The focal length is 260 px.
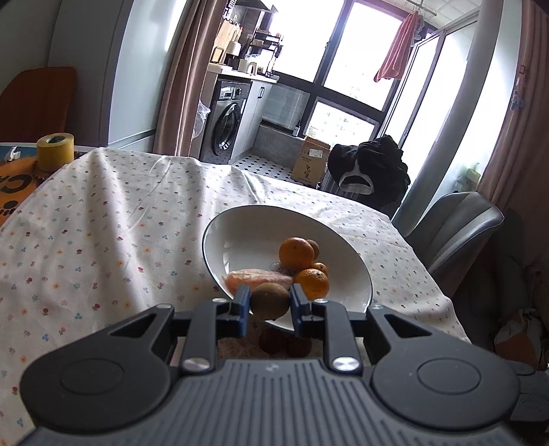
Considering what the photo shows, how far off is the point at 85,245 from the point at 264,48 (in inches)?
111.22

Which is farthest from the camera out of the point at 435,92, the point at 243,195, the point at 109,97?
the point at 435,92

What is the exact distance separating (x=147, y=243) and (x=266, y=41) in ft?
9.33

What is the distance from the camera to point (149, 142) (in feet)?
3.49

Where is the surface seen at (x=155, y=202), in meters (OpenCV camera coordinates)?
(-0.170, -0.040, 0.351)

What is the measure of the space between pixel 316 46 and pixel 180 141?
2.10 m

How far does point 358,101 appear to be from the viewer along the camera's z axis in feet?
7.89

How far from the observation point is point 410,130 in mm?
1659

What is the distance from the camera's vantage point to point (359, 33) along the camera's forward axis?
1998 millimetres

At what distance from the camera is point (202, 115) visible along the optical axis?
4.476 feet

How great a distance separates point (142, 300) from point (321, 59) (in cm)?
292.2

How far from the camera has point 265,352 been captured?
0.21 metres

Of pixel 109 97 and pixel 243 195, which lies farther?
pixel 109 97

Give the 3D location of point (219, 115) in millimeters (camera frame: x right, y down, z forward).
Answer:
(-354, -782, 1612)

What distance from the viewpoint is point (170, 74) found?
939 millimetres

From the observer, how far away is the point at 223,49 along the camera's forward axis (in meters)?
1.41

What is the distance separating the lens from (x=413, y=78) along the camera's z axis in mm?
1793

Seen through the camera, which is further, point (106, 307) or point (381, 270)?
point (381, 270)

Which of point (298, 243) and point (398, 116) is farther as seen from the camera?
point (398, 116)

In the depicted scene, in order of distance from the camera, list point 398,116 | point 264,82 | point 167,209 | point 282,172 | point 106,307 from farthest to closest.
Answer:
point 282,172 > point 264,82 > point 398,116 > point 167,209 > point 106,307

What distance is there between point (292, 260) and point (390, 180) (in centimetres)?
106.2

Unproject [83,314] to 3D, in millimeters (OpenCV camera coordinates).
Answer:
(-172, 79, 178)

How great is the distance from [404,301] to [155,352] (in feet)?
1.22
